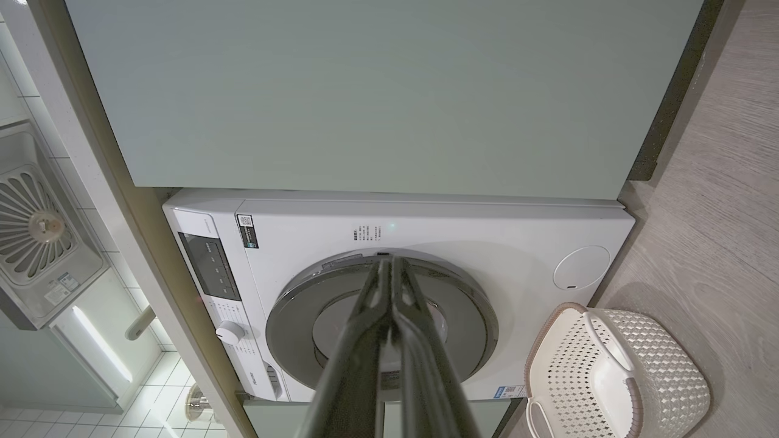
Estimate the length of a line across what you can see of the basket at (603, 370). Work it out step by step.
Real size ≈ 30.4 cm
Opposite edges: (525, 370), (698, 370)
Size in pixels = 698 - 525 = 173 px
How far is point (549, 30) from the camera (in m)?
0.36
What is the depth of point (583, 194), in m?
0.49
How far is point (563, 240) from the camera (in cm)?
53.1
